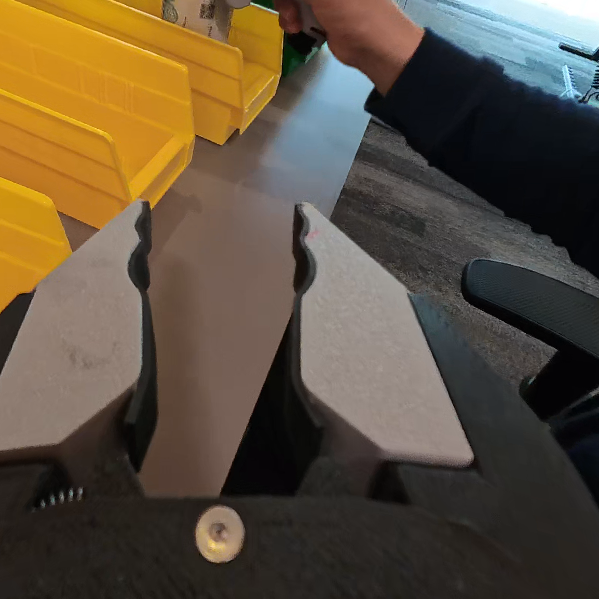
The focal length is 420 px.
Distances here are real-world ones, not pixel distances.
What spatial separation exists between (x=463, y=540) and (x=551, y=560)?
0.035 ft

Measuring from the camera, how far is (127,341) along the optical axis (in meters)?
0.078

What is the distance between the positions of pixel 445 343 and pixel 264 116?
0.423 m

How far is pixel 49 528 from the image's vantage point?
0.050 metres

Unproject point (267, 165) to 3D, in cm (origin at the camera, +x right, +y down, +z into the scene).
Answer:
(-3.5, -13.7, 40.0)

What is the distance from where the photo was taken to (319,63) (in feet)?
1.831

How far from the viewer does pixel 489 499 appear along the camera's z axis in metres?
0.067

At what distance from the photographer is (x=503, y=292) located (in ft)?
1.661

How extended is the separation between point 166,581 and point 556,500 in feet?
0.172

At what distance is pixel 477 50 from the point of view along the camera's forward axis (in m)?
2.977

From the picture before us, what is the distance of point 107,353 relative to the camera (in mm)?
75

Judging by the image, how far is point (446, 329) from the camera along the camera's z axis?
92mm

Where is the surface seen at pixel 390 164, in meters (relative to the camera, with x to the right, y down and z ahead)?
(0.371, -0.612, 1.856)

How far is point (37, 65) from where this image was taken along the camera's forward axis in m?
0.286

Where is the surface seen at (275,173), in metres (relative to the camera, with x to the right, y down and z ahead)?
(-0.027, -0.127, 0.396)
